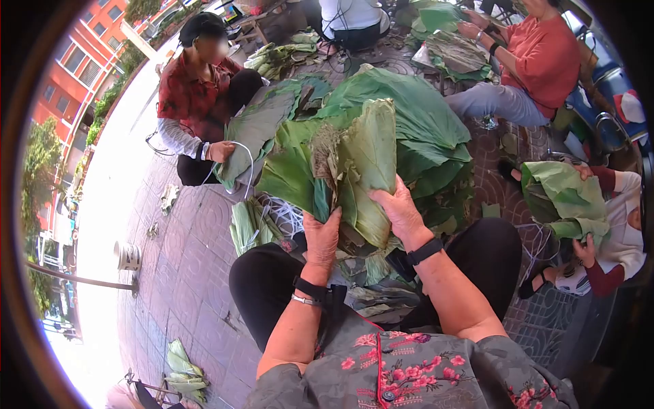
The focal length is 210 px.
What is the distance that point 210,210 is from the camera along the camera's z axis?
3.559 feet

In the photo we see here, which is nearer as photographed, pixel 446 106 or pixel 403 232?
pixel 403 232

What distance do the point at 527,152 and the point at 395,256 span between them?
1.113m

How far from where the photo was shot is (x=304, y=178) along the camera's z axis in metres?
0.380

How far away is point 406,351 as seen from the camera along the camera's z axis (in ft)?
0.689

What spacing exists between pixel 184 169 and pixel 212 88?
0.371 m

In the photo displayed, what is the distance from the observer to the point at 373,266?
0.798 meters

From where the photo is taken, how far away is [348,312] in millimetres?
409

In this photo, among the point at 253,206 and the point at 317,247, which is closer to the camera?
the point at 317,247

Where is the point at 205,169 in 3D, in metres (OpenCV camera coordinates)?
(-0.546, -0.152, 0.734)

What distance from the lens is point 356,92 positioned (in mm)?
536

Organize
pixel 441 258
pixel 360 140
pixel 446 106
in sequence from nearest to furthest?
pixel 441 258, pixel 360 140, pixel 446 106

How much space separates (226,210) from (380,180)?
0.974 metres

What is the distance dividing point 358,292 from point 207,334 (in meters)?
0.958

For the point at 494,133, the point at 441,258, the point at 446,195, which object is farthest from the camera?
the point at 494,133

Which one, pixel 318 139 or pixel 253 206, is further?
pixel 253 206

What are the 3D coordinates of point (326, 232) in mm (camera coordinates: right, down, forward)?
(-19, 46, 364)

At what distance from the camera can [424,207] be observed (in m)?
0.683

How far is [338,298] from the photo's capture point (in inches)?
14.79

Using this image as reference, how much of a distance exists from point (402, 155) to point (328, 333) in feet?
1.468

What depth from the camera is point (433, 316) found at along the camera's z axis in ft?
1.105

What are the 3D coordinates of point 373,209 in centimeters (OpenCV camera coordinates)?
(6.9, 0.7, 39.6)

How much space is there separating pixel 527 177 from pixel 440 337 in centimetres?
53.3
